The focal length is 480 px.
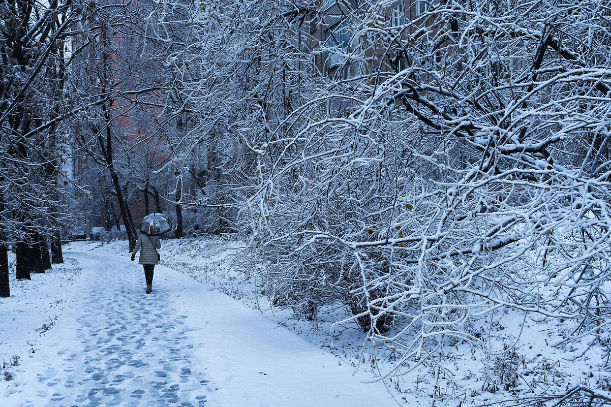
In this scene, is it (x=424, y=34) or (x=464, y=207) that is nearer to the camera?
(x=464, y=207)

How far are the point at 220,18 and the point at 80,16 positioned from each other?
615cm

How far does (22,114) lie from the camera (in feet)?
39.9

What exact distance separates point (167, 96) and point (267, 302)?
18.4ft

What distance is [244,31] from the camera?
575 centimetres

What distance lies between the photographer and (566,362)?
570 centimetres

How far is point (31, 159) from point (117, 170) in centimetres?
2510

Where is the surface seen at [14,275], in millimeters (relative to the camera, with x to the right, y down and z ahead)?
(-11488, 2834, 18828)

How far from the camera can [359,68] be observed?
5.83 meters

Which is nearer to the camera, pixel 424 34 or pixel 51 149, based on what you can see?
pixel 424 34

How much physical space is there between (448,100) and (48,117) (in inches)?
386

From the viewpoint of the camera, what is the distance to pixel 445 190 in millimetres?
3625

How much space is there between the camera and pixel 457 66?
6.00 metres

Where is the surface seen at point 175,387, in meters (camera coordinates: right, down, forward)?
(-1.43, 2.02, 5.21)

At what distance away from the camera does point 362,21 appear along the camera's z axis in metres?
4.29

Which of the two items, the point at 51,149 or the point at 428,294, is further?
the point at 51,149

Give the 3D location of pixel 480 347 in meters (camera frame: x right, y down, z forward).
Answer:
(1.19, 0.98, 3.25)

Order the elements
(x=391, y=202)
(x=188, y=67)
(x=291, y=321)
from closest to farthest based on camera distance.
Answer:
(x=391, y=202)
(x=188, y=67)
(x=291, y=321)

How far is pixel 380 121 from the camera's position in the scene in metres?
4.37

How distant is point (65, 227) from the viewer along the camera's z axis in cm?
1731

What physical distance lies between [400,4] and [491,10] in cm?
167

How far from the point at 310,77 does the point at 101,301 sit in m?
8.03

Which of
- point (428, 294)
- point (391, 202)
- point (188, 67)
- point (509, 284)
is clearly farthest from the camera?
point (188, 67)
